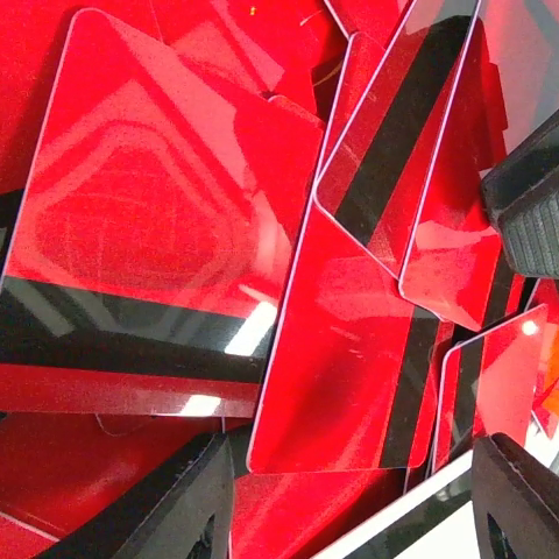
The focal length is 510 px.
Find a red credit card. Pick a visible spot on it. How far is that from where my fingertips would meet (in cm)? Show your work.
Where the fingertips would meet: pixel (354, 460), depth ≈ 9.5 cm
Red credit card: pixel (151, 247), depth ≈ 7.5 cm
Ahead = object depth − fingertip depth = 7.5 − 9.5 = -2.0 cm
Right of the fingertips ≈ -3.1 cm
Down from the fingertips ≈ -3.9 cm
Total distance = √(ahead² + right² + down²) = √((-2.0)² + (-3.1)² + (-3.9)²) = 5.4 cm
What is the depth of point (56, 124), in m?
0.066
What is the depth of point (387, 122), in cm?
10.4
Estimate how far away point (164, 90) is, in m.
0.074
